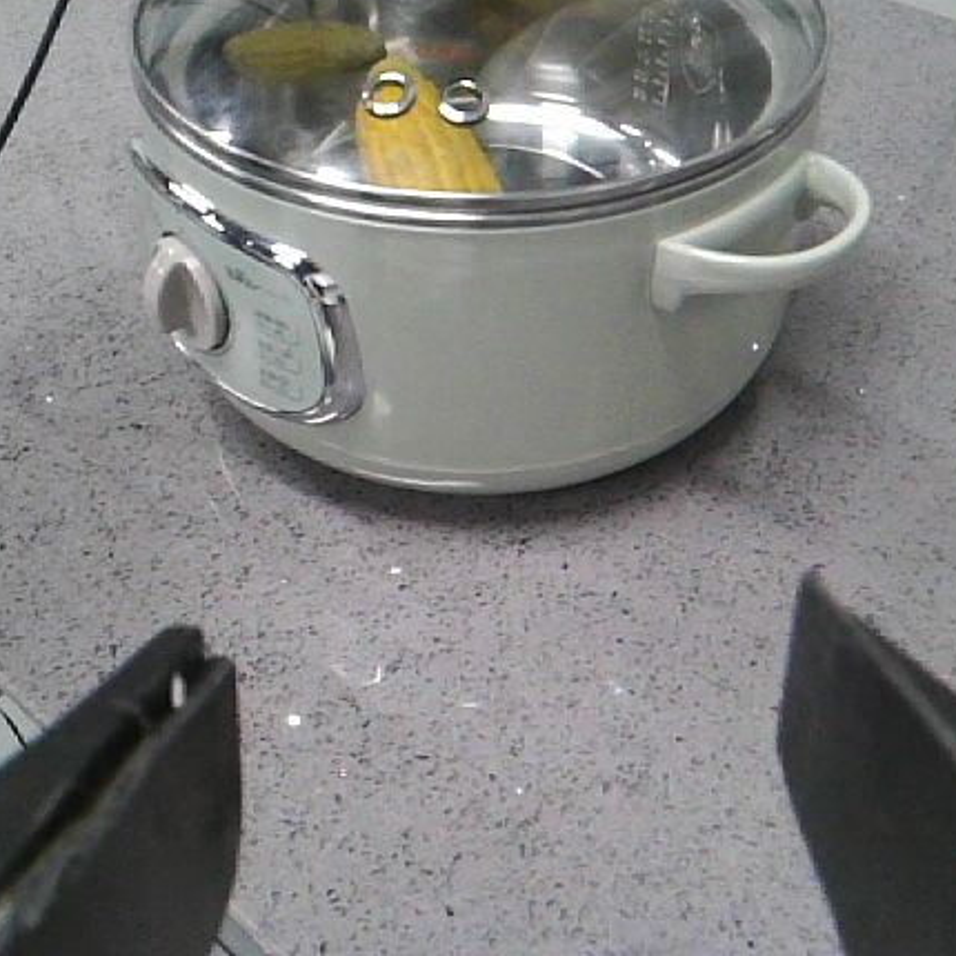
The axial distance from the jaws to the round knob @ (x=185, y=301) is 24.4 cm.
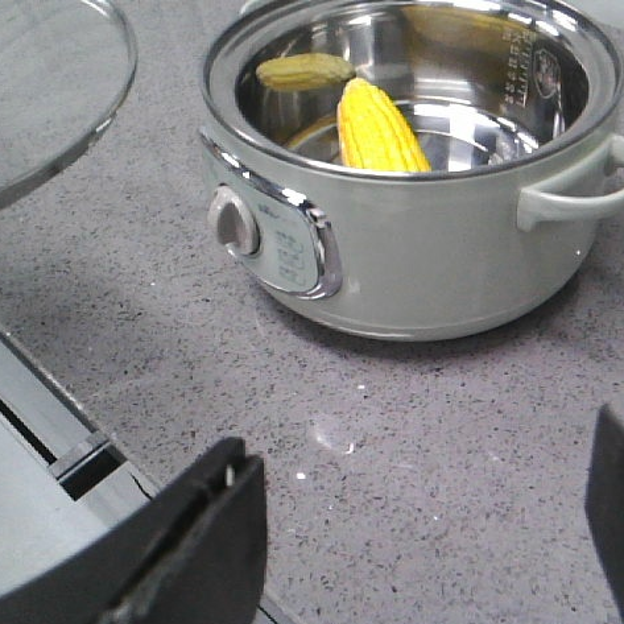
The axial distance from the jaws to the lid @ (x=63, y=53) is 23.8 cm.
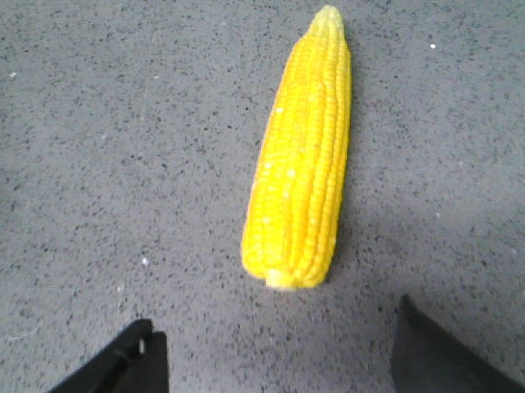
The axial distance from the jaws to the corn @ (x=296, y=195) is 14.4 cm.
